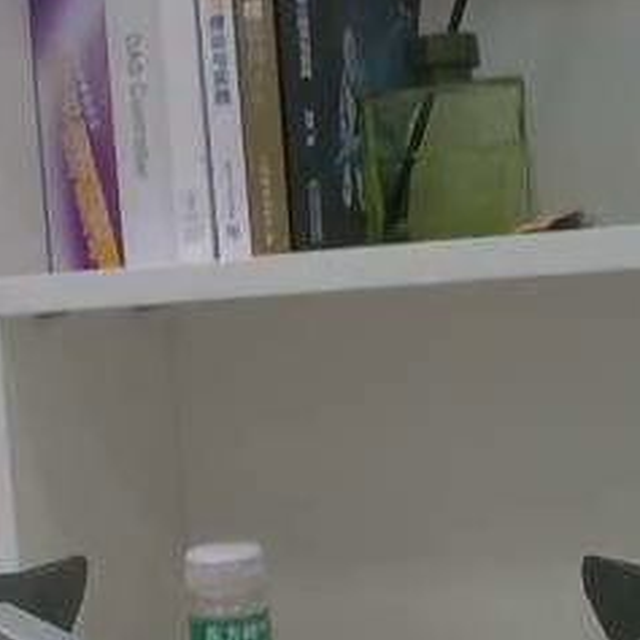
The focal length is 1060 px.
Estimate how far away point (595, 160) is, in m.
0.674
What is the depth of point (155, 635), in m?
0.682
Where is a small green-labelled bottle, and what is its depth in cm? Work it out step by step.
Pixel: (228, 608)
Opposite edges: (189, 608), (267, 602)
Size in pixels = sqrt((267 - 189)^2 + (608 - 602)^2) = 78 px
Physical size ≈ 3.8 cm
Depth = focal length * physical size / size in pixels = 1060 * 3.8 / 78 = 51.6 cm
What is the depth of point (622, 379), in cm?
67.5
